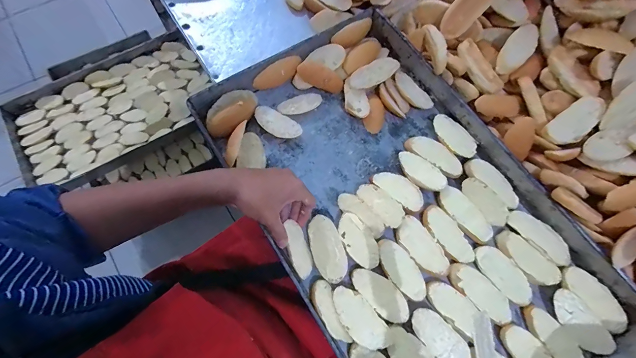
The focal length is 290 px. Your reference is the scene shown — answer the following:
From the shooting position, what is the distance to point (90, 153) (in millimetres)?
878

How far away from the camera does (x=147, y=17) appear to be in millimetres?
1615

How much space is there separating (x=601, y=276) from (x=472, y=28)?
1.305 ft

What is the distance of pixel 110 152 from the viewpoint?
34.79 inches

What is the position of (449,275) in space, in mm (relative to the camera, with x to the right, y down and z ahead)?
(182, 133, 404)

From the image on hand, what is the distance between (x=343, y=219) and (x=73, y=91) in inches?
41.20

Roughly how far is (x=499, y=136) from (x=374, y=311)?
12.34 inches

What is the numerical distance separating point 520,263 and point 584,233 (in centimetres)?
8.8

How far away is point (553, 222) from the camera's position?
0.419m

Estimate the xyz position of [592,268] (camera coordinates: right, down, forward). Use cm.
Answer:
(37.5, 12.3, 40.2)

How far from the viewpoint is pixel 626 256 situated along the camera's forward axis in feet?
1.213

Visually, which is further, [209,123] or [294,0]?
[294,0]

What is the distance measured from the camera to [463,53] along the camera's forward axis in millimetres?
449

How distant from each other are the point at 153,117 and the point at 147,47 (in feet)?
0.852

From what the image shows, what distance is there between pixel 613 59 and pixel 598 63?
0.018 metres

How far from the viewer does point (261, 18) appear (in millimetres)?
561

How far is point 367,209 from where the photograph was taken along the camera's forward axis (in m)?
0.428

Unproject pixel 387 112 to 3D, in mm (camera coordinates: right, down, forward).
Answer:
(119, -114, 501)

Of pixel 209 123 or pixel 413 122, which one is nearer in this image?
pixel 209 123

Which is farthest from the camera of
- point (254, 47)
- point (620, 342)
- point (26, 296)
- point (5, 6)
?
point (5, 6)

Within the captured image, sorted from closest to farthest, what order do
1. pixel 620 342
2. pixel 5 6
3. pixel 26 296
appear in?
pixel 26 296
pixel 620 342
pixel 5 6

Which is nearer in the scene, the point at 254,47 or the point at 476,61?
the point at 476,61

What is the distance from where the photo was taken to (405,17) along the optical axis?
20.41 inches
